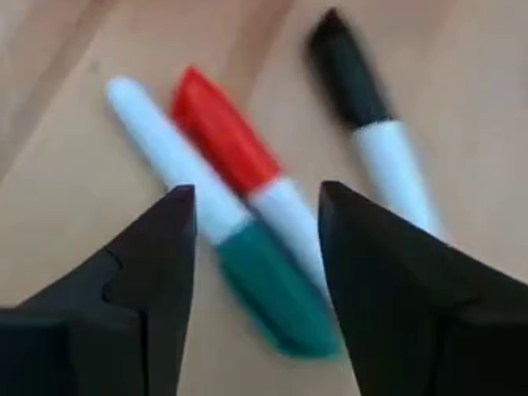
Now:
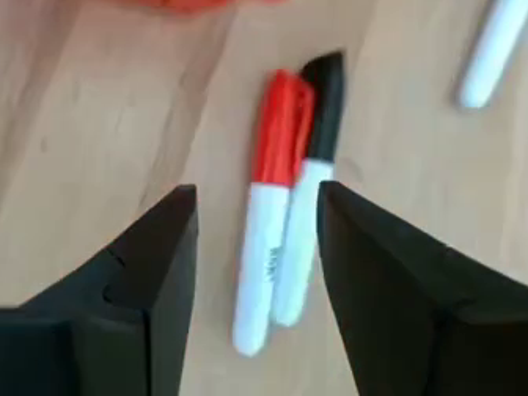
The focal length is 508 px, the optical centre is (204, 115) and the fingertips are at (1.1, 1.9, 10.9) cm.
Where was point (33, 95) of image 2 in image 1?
[93, 18]
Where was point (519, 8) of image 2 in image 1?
out of view
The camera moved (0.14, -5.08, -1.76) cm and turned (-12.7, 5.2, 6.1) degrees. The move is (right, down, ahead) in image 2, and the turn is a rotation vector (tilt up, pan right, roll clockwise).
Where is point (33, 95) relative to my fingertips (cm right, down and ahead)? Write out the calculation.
In image 1: (93, 18)
Lens distortion: small
With the camera's turn undone = (93, 18) rotated by (12.7, -5.2, -6.1) degrees = (17, -94)
Disparity in y = -94 − 95 = -189 px
Pixels from centre = -94 − 115 = -209 px
Depth = (focal length × move down − pixels from centre × move ahead) / disparity = (508 × (-5.08) − (-209) × (-1.76)) / (-189) = (-2580.64 − 367.84) / (-189) = -2948.48 / (-189) = 15.6 cm
Right of the camera = (x − centre x) × depth / focal length = (33 − 204) × 15.6 / 508 = -5.3 cm
Down from the camera = (y − centre y) × depth / focal length = (95 − 115) × 15.6 / 508 = -0.6 cm
From the fingertips = (right, down, depth) − fingertips = (-5.3, -0.6, 15.6) − (1.1, 1.9, 10.9) = (-6.4, -2.5, 4.7) cm
If I closed now, would that point be between the fingertips? no
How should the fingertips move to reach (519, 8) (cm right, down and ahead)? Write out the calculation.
In image 1: out of view, so can't triangulate
Depth ≈ 18.4 cm
Right of the camera = (x − centre x) × depth / focal length = (519 − 204) × 18.4 / 508 = 11.4 cm
Down from the camera = (y − centre y) × depth / focal length = (8 − 115) × 18.4 / 508 = -3.9 cm
From the fingertips = (right, down, depth) − fingertips = (11.4, -3.9, 18.4) − (1.1, 1.9, 10.9) = (10.3, -5.8, 7.5) cm
If I closed now, would that point be between the fingertips? no
